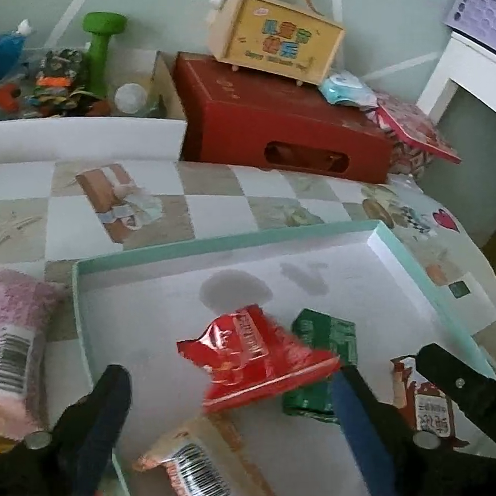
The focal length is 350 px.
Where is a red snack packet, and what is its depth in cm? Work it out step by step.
Pixel: (251, 357)
Opposite edges: (241, 308), (273, 396)
Size in pixels = sqrt((273 - 241)^2 + (396 - 308)^2) = 94 px
True size ≈ 5.1 cm
Distance = focal length * true size / size in pixels = 350 * 5.1 / 94 = 19.0 cm
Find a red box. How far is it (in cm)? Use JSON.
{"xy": [245, 117], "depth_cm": 41.7}
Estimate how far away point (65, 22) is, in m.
0.43
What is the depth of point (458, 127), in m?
0.81
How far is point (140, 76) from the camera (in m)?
0.54
